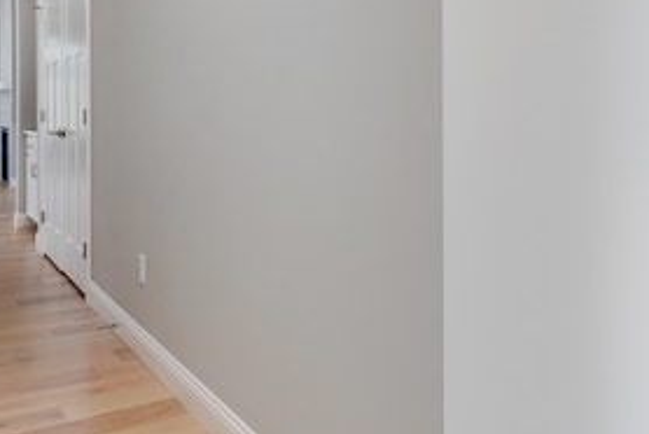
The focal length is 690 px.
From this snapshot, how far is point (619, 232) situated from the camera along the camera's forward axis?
58.8 inches

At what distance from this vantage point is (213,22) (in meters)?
2.16

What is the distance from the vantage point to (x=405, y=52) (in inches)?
51.2

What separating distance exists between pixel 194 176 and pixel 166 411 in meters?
0.82

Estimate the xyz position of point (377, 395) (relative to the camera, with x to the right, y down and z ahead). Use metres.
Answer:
(0.11, 0.36, 1.48)

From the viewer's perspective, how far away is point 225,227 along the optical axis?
2.16 meters

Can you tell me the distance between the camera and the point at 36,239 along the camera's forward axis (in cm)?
565

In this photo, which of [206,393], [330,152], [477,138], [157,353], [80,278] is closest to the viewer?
[477,138]

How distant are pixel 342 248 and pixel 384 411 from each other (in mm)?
349

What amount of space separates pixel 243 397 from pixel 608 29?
1.42 metres

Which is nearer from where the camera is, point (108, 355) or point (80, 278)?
point (108, 355)

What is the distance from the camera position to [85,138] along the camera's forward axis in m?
3.82

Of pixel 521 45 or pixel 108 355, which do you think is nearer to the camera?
pixel 521 45

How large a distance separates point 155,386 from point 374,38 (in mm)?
1833

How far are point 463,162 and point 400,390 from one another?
0.47 m

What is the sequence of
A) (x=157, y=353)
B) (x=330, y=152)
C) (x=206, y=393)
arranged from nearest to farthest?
(x=330, y=152) < (x=206, y=393) < (x=157, y=353)

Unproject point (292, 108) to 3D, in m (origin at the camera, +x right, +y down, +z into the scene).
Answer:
(-0.08, -0.27, 1.71)

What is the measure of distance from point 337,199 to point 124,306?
2002 millimetres

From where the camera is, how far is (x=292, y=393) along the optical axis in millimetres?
1818

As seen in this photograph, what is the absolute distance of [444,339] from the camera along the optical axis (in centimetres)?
128

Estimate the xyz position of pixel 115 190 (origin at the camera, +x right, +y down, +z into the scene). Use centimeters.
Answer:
(-95, -14, 328)

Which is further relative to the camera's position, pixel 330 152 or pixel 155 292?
pixel 155 292

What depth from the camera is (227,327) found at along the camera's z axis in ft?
7.18
